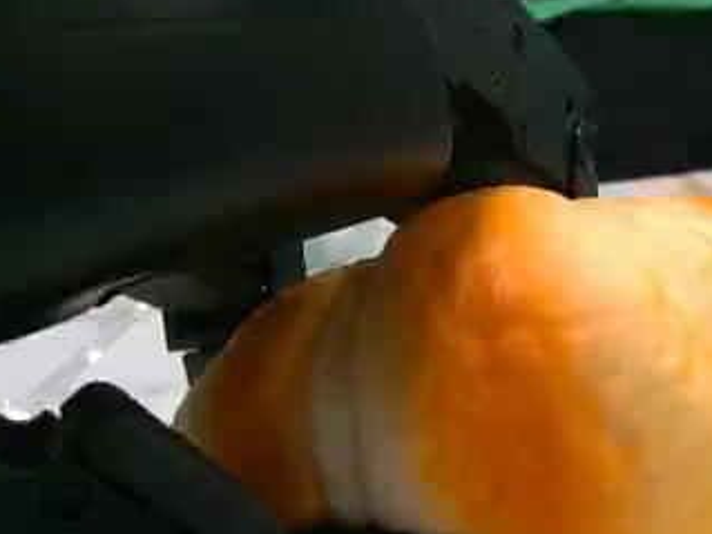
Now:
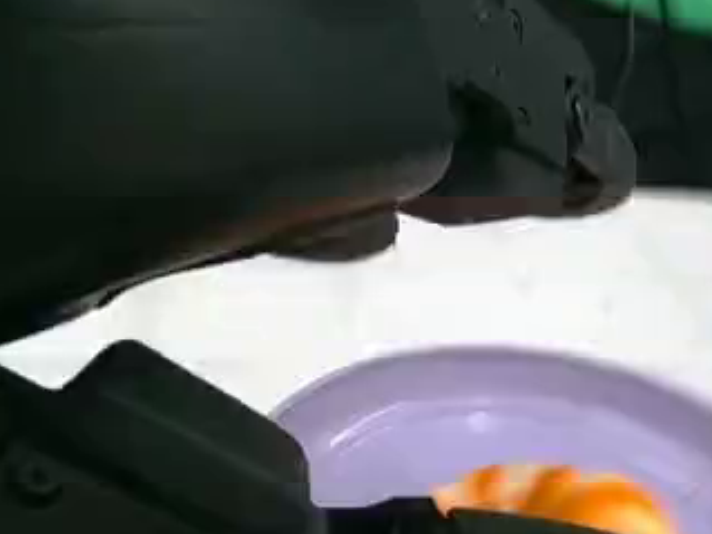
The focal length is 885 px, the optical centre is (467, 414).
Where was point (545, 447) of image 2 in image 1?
out of view
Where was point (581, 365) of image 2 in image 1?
out of view
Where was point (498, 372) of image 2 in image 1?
out of view
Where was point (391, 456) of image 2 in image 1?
out of view
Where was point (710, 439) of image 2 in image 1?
out of view
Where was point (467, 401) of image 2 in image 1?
out of view
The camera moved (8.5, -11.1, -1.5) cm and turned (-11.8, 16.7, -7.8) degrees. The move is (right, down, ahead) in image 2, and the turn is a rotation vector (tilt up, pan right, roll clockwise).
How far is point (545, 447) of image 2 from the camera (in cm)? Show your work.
In image 1: out of view, so can't triangulate
Estimated depth ≈ 32.3 cm
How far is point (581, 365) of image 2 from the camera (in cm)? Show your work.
In image 1: out of view, so can't triangulate
Estimated depth ≈ 33.8 cm
